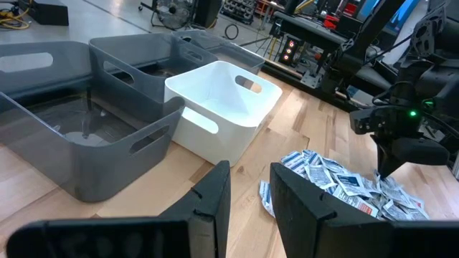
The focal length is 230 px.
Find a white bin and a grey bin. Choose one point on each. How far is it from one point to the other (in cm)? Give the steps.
White bin: pixel (232, 99), depth ~ 47.5 cm
Grey bin: pixel (84, 127), depth ~ 33.5 cm
Gap in the image plane ~ 22.2 cm
Depth gap = 47.5 - 33.5 = 14.0 cm
Total distance = sqrt(gap in the image plane**2 + depth gap**2) = sqrt(22.2**2 + 14.0**2) = 26.2 cm
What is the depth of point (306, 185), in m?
0.08
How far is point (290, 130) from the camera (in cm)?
51.0
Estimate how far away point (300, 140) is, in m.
0.49
